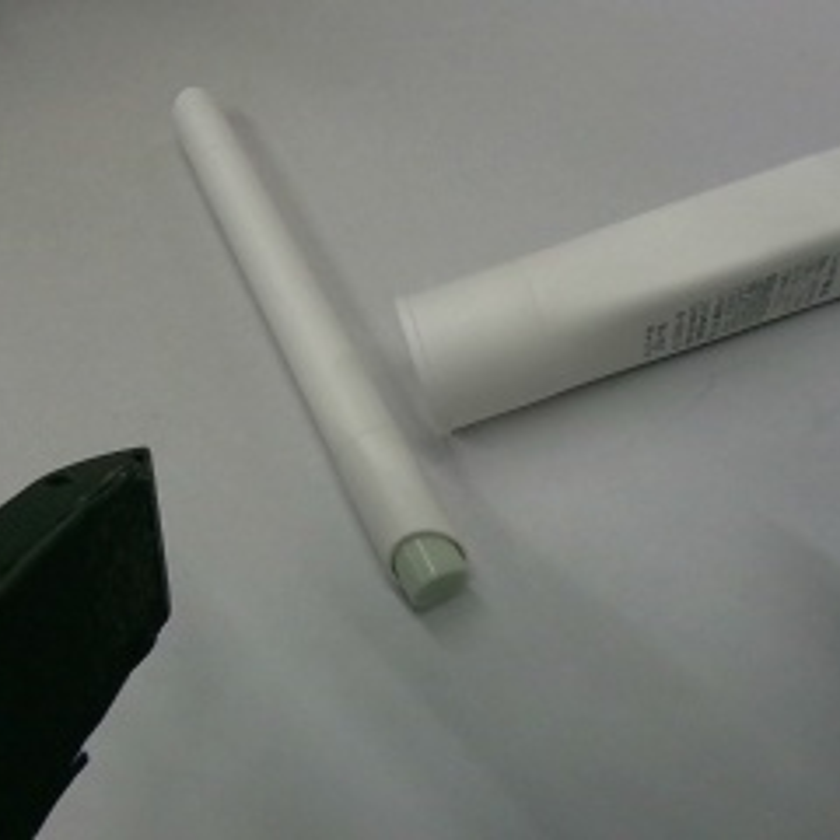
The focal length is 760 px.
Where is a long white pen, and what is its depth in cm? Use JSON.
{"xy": [418, 547], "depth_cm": 11.6}
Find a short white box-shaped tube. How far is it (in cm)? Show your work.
Location: (768, 246)
Opposite edges: (651, 211), (696, 343)
Size in pixels = sqrt((696 - 651)^2 + (343 - 211)^2) = 139 px
Physical size ≈ 2.4 cm
Distance from the camera = focal length * physical size / size in pixels = 760 * 2.4 / 139 = 13.1 cm
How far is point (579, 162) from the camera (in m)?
0.165
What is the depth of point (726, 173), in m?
0.156
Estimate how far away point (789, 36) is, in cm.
17.3
